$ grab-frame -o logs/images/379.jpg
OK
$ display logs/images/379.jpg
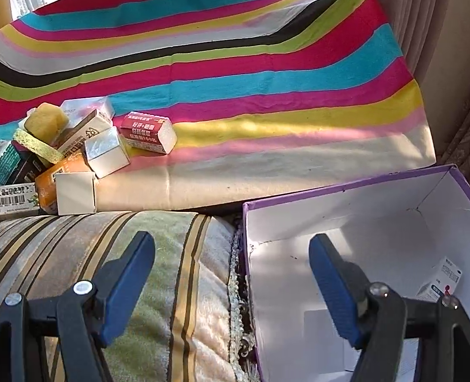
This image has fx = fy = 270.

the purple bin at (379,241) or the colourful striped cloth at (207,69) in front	purple bin
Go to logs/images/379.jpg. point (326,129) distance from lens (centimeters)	31.6
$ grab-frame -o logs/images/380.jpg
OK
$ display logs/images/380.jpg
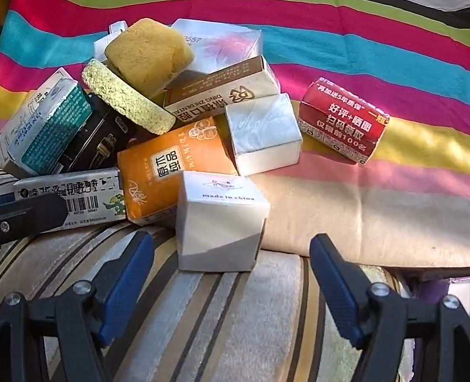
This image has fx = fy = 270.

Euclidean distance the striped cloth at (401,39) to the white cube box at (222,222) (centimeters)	29.2
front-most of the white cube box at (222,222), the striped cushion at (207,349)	striped cushion
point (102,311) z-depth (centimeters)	6.8
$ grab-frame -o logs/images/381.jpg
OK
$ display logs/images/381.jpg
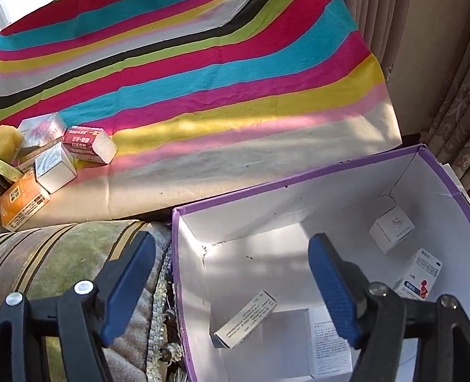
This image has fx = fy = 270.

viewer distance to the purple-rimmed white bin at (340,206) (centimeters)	33.5
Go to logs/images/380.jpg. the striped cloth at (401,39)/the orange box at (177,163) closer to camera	orange box
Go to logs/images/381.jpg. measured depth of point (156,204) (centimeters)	25.5
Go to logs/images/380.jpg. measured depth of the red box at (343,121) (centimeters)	14.8
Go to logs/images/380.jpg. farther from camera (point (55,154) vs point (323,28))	point (323,28)
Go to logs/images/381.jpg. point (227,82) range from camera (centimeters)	34.9
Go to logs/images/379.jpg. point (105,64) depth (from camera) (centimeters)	45.2
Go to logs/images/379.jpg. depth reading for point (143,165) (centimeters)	29.3
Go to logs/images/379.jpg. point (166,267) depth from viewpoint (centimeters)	17.2
